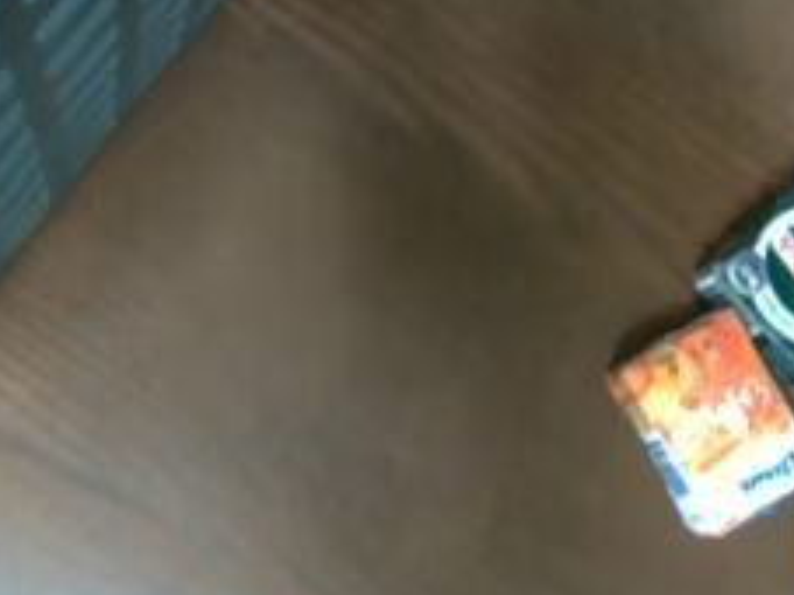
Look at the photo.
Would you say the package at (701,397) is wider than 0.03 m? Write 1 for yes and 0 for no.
1
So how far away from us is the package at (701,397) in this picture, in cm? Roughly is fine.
43
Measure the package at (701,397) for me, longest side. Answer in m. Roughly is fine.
0.08
